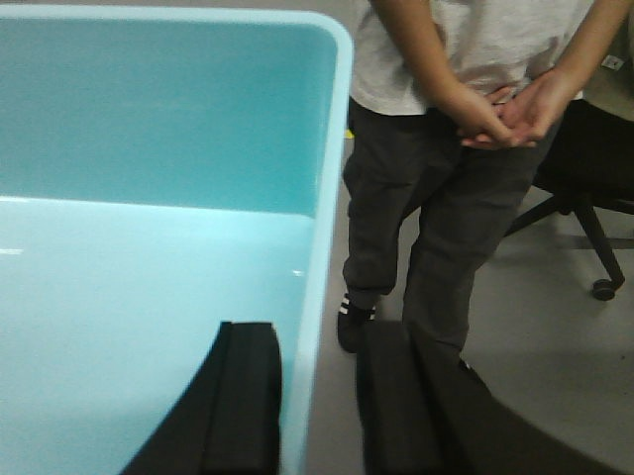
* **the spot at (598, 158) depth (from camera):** 103 centimetres
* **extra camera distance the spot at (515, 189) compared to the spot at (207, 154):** 56 centimetres
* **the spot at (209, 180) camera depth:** 24 centimetres
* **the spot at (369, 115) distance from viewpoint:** 72 centimetres
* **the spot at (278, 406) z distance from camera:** 10 centimetres
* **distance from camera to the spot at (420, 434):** 8 centimetres
